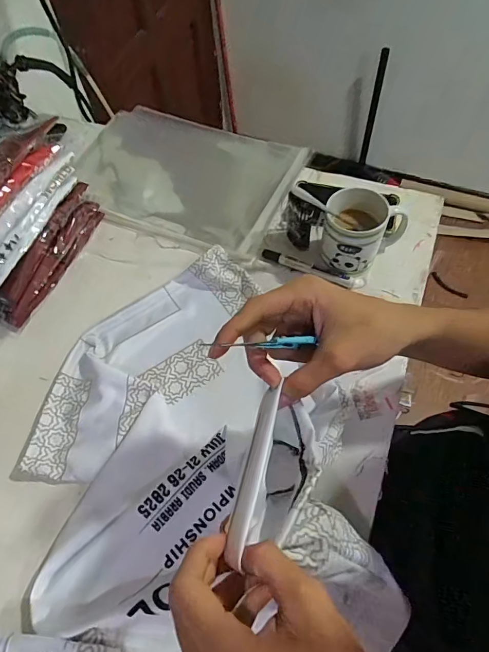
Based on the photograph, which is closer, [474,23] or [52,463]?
[52,463]

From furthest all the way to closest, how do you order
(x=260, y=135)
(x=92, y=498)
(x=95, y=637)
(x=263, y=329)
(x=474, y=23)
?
(x=260, y=135) → (x=474, y=23) → (x=92, y=498) → (x=95, y=637) → (x=263, y=329)

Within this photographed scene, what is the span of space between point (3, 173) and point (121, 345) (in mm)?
252

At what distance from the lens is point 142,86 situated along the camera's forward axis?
1.748 m

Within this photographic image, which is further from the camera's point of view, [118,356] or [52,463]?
[118,356]

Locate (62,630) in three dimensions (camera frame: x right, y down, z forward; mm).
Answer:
(-173, 291, 372)

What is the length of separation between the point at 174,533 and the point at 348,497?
0.196 meters

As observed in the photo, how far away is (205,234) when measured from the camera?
0.628 metres

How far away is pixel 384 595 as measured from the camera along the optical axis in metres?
0.352

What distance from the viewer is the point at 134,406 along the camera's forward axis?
503 mm

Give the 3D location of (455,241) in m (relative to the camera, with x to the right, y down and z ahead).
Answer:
(0.860, -0.344, 1.648)

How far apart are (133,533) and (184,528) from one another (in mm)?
57

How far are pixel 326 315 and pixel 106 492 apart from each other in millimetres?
341

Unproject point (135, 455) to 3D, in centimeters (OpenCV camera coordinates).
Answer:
(-13.0, 15.5, 47.1)

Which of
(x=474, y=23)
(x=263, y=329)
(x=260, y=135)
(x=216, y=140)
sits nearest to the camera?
(x=263, y=329)

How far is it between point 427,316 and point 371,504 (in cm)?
25.1

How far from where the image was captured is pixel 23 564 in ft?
1.415

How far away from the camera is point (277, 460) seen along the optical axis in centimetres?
42.8

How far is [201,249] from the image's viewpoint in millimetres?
621

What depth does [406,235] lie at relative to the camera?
60.5 centimetres

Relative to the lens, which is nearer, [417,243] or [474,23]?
[417,243]

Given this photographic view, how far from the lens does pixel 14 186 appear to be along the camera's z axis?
503 mm

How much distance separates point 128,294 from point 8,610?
15.85 inches
